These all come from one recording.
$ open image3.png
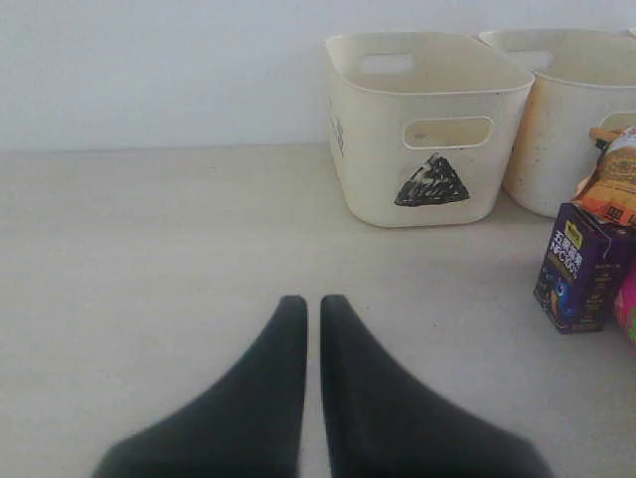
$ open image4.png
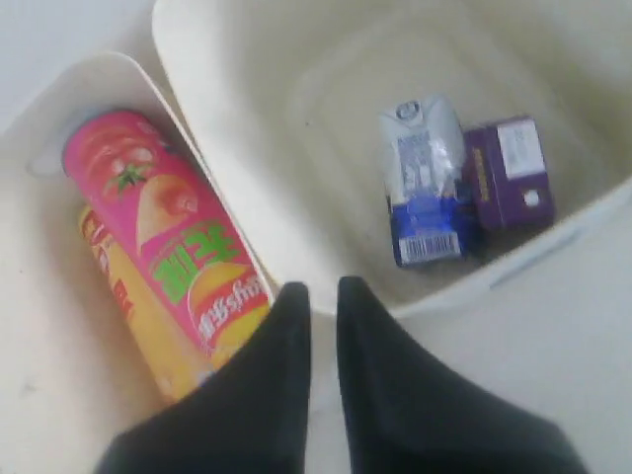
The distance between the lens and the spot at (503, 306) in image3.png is 40.4 centimetres.
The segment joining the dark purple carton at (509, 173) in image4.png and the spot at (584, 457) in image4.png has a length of 15.8 centimetres.
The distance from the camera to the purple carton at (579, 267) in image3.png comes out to 33.7 centimetres.
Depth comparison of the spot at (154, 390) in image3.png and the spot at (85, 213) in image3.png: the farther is the spot at (85, 213) in image3.png.
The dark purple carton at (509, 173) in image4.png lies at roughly 23.1 centimetres from the camera.
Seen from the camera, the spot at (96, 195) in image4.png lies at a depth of 30.0 centimetres.
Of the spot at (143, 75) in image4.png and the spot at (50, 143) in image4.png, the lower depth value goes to the spot at (143, 75) in image4.png.
